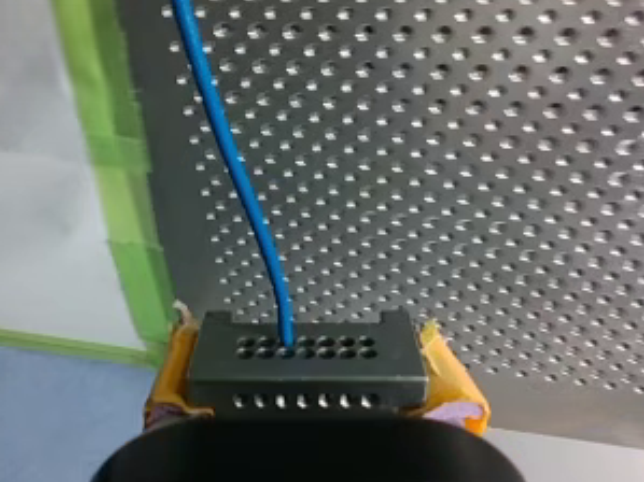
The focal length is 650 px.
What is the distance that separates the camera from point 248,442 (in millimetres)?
79

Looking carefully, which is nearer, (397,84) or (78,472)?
(397,84)

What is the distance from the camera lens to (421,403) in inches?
4.31

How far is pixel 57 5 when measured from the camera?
1.227 ft

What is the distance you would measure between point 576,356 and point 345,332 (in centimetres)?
38.6

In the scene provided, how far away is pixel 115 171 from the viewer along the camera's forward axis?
44.2 centimetres

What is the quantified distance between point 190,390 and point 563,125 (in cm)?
30.5

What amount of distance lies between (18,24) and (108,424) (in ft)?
1.344

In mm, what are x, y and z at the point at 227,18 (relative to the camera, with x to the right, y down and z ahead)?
(-52, -122, 359)

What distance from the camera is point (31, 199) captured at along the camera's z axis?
0.481 metres

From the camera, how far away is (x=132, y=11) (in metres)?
0.367

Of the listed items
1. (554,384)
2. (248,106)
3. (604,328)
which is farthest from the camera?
(554,384)

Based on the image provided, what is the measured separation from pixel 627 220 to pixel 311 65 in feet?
0.679

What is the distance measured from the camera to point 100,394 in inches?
24.87

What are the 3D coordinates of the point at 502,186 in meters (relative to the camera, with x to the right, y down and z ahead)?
(0.107, -0.032, 0.389)

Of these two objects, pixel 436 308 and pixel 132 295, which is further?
pixel 132 295

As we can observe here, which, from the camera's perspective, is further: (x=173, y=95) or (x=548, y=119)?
(x=173, y=95)

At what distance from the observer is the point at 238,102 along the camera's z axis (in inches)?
15.38

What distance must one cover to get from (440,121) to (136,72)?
183 mm

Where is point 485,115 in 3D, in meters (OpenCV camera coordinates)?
(0.090, -0.069, 0.364)

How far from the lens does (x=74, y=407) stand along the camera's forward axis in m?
0.644

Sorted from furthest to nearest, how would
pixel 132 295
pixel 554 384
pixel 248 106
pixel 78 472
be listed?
pixel 78 472 > pixel 132 295 > pixel 554 384 > pixel 248 106

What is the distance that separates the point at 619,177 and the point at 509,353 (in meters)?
0.156
